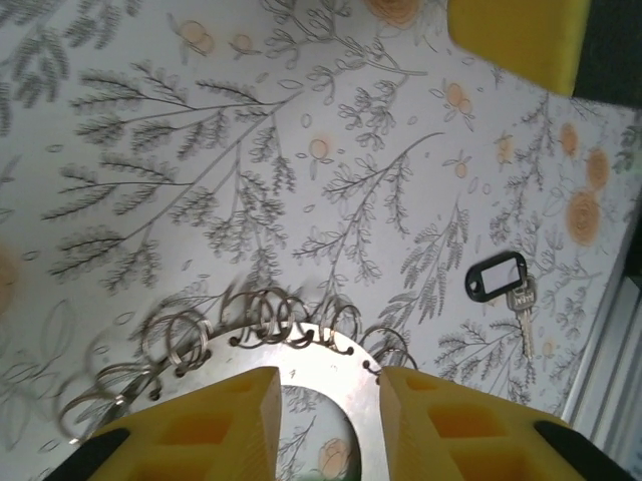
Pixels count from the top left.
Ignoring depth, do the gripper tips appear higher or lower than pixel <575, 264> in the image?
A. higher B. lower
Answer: B
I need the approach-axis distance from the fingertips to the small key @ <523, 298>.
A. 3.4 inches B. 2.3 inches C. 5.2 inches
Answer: C
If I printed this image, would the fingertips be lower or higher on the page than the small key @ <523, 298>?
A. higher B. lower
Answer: B
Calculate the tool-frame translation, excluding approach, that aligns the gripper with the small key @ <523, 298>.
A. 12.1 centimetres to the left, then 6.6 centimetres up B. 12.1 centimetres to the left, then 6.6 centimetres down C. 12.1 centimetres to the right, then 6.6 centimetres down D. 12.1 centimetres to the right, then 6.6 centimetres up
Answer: C
